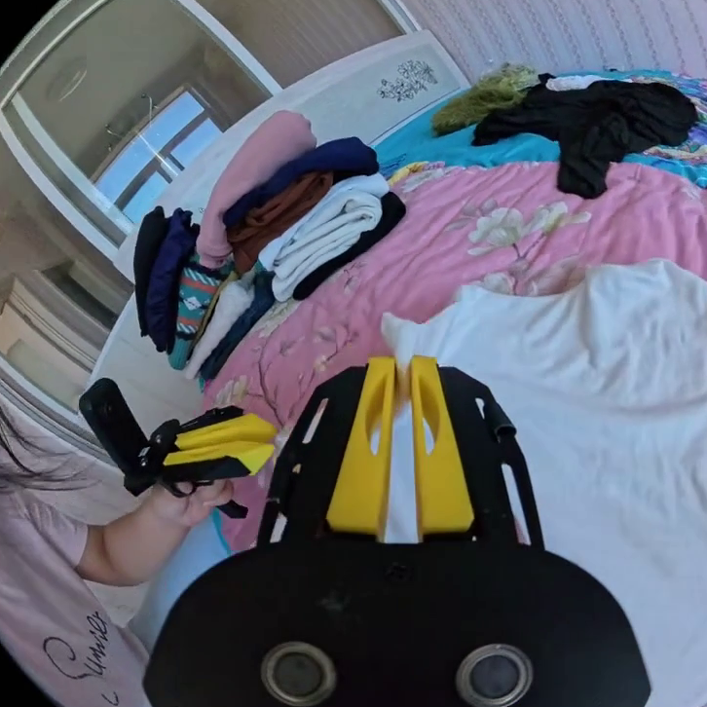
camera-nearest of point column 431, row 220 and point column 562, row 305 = point column 562, row 305
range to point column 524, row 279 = 238 millimeters
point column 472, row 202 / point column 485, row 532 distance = 444 millimeters
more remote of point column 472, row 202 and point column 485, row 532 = point column 472, row 202
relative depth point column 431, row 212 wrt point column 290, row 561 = 364 millimeters
